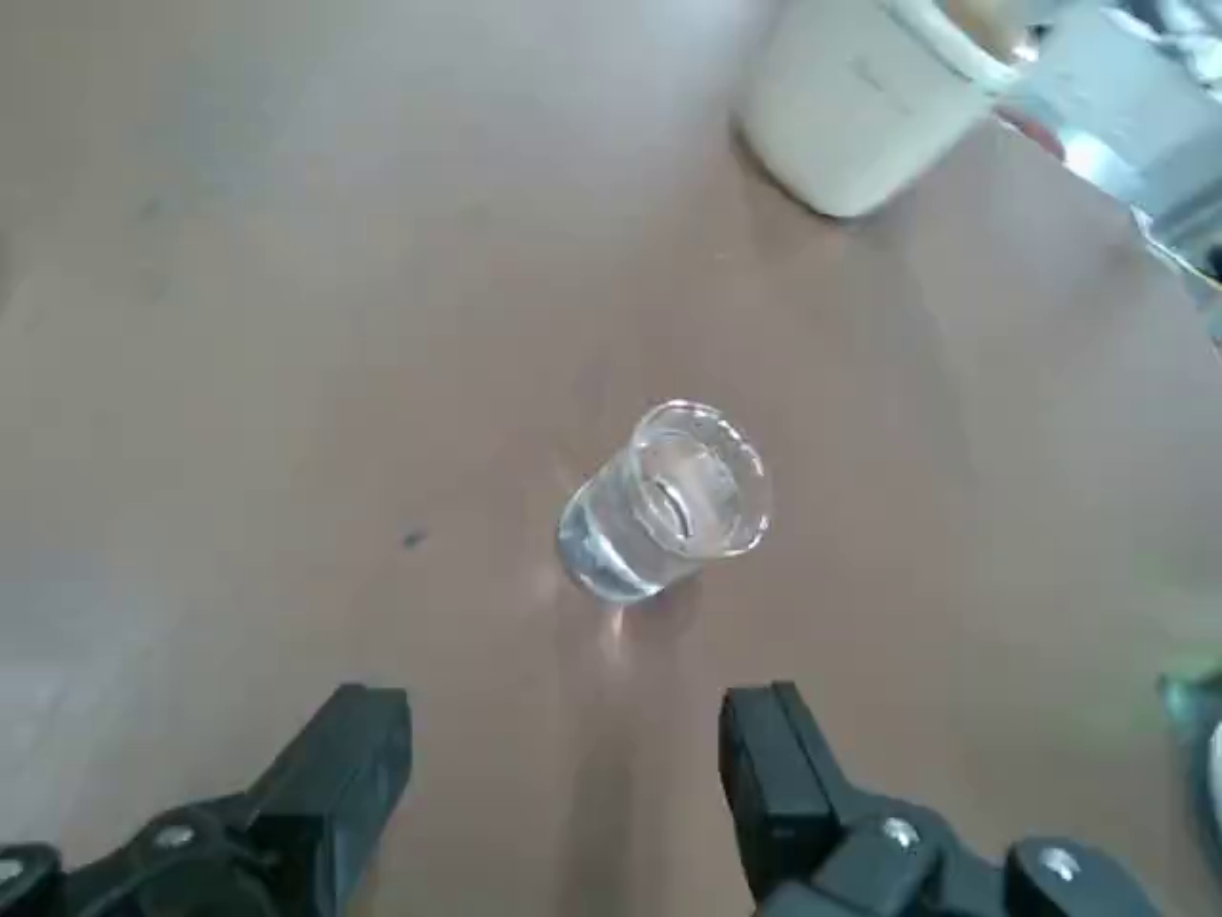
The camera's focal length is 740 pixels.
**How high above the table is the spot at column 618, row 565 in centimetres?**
Its height is 2.6 cm.

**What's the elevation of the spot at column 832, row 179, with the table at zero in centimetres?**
Its height is 3.1 cm.

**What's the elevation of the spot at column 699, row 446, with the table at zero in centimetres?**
It's 6.3 cm up.

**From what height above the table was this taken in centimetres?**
It's 26.2 cm up.

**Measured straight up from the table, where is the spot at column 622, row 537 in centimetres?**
Its height is 4.1 cm.

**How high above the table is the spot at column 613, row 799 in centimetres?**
Its height is 0.0 cm.

